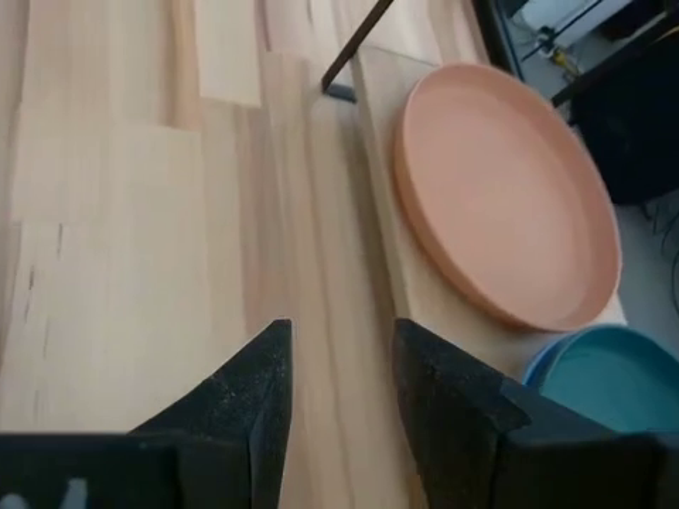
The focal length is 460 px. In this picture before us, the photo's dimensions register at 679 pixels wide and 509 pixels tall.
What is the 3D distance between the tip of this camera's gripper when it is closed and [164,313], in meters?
0.144

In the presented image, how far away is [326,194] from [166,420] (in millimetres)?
250

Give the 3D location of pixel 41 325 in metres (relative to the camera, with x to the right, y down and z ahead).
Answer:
(-0.132, 0.032, 0.192)

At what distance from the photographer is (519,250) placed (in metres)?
0.312

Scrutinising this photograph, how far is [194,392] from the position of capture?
68 mm

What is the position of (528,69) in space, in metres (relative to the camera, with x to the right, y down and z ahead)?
(0.893, -0.877, 2.242)

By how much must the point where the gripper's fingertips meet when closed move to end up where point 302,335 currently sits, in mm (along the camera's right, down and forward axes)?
(-24, 27, 148)

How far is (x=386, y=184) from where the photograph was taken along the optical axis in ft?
0.875

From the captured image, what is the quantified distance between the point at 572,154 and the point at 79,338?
0.342m

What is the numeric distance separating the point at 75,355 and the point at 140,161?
0.107 m

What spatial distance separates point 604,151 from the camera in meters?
2.033

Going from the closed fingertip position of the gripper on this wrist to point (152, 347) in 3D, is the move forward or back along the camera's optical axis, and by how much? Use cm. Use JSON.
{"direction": "forward", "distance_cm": 10.4}

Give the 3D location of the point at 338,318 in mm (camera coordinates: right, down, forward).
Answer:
(-1, 38, 274)

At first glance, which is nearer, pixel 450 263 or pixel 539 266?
pixel 450 263

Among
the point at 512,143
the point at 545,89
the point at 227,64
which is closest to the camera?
the point at 227,64

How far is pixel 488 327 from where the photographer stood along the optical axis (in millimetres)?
269

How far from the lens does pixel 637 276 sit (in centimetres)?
196.4

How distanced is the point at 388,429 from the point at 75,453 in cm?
25.3

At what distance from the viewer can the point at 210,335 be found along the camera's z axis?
0.754 feet

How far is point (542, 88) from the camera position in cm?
224.7

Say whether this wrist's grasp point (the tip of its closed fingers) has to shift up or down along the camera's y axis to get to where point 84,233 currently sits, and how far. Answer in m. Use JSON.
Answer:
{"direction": "up", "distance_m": 0.029}

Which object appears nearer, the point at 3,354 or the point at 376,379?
the point at 3,354

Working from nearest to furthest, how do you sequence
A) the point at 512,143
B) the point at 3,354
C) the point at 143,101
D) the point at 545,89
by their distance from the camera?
the point at 3,354 < the point at 143,101 < the point at 512,143 < the point at 545,89

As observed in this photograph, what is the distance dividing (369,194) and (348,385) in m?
0.132

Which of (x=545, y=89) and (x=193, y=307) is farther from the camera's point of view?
(x=545, y=89)

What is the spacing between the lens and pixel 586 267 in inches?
12.84
